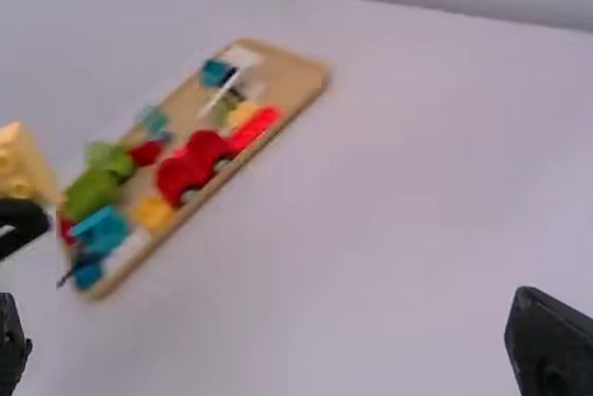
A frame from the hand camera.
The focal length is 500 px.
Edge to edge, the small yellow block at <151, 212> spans 0.037 m.
